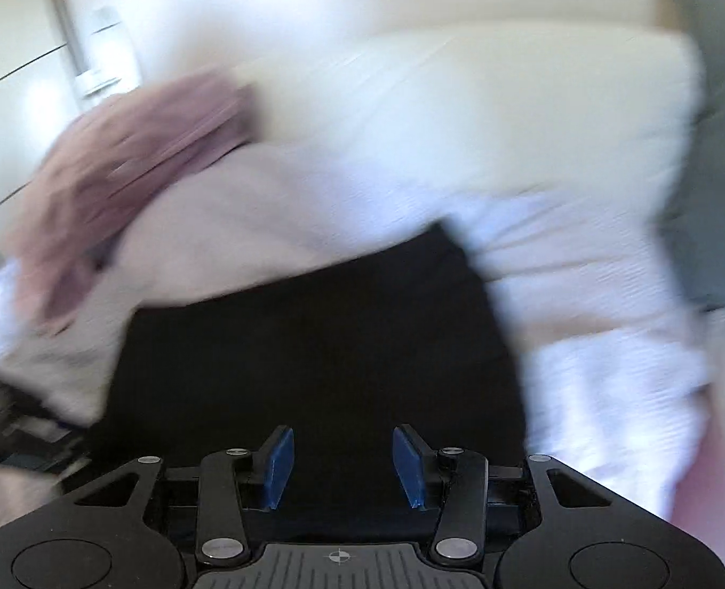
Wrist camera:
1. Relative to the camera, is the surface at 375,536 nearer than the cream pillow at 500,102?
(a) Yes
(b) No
a
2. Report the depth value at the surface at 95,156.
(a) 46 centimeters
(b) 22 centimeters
a
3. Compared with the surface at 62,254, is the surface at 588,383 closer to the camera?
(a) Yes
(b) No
a
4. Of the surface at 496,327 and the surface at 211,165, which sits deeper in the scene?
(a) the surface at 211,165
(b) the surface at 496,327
a
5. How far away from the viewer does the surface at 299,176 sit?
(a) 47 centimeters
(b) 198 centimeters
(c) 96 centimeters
a
